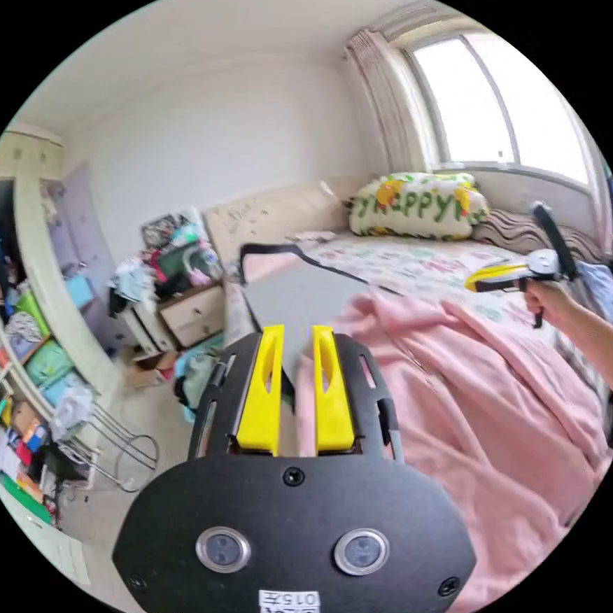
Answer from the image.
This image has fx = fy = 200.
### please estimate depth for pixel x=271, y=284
42.8 inches

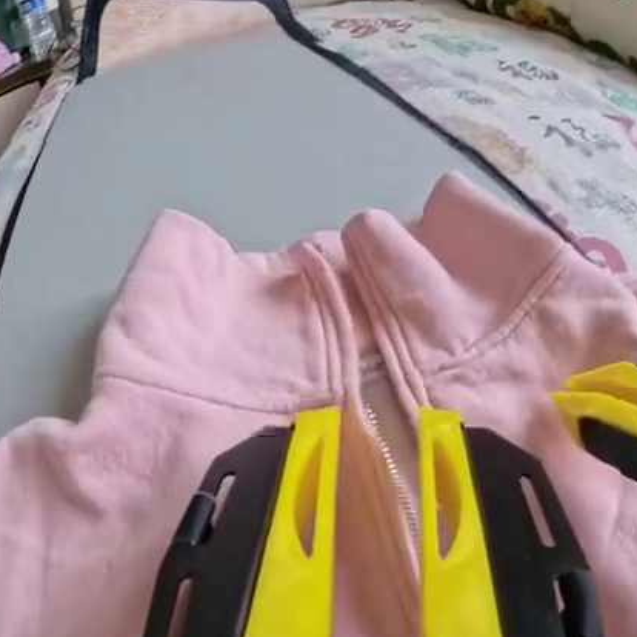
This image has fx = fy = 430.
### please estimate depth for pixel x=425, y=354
9.0 inches

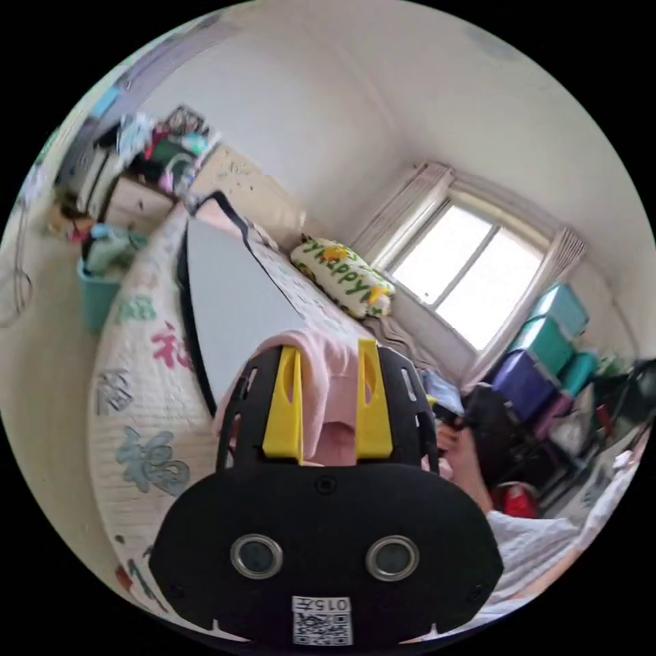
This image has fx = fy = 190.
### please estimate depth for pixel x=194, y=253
21.3 inches

